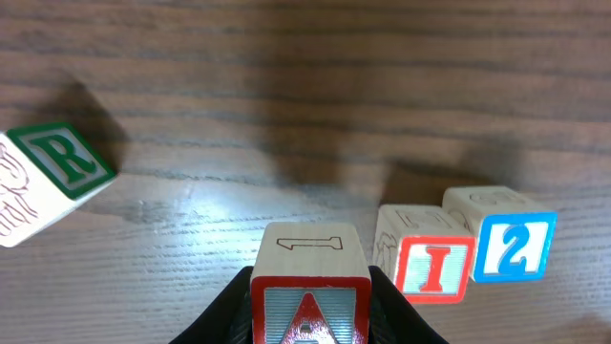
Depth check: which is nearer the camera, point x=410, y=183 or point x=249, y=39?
point x=249, y=39

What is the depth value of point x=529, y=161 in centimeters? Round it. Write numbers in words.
fourteen centimetres

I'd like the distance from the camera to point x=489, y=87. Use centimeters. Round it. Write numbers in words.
thirteen centimetres

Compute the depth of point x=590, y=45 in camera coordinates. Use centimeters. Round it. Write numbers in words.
thirteen centimetres

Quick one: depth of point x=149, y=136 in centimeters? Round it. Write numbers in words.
thirteen centimetres

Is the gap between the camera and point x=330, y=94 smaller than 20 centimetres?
yes

